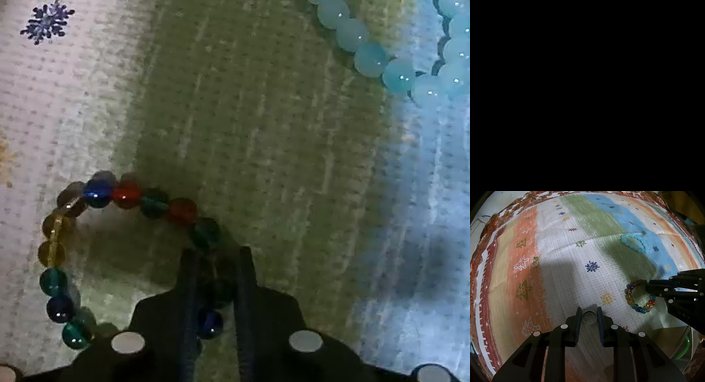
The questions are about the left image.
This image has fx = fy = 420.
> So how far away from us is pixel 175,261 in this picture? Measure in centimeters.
12.7 centimeters
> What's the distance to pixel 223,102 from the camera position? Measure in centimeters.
13.4 centimeters
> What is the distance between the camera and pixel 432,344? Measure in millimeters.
116 millimeters
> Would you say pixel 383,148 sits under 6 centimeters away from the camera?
Nope
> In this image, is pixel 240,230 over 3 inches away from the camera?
Yep
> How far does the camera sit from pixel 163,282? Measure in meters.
0.127 meters
